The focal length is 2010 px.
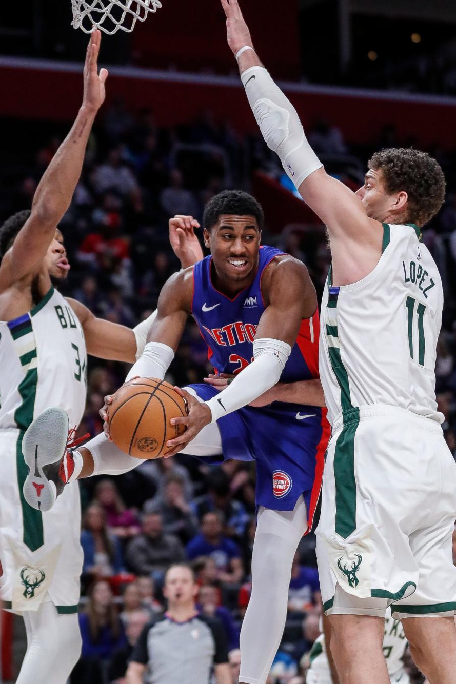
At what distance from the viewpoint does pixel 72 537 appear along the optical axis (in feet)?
32.6

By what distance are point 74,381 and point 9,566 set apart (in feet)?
3.64

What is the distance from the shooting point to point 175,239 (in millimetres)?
11570

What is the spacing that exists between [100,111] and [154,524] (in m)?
15.0

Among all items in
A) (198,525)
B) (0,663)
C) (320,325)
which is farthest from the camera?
(198,525)

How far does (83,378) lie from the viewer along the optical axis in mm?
10591

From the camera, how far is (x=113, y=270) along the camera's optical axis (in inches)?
1039

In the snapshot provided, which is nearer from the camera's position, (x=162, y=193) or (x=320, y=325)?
(x=320, y=325)

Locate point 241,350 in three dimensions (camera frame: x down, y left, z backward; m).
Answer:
(0.05, -0.07, -10.18)

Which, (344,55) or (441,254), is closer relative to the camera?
(441,254)

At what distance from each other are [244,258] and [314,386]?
0.81 meters

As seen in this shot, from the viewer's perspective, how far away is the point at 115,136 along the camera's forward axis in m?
31.9

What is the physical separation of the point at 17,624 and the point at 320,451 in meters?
8.44

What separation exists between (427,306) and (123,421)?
1.39m

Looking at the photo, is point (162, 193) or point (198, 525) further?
point (162, 193)

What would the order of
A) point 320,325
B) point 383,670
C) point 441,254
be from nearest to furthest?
point 383,670, point 320,325, point 441,254

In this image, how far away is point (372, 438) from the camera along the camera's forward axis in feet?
25.5

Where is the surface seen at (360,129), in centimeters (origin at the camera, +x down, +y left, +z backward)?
(-409, -256, -3876)

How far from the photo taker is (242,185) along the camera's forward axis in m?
35.1

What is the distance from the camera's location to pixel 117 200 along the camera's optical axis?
2929 cm

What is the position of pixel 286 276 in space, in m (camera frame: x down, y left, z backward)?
(-0.31, -0.28, -9.61)

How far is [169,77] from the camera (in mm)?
35064

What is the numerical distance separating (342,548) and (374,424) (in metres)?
0.52
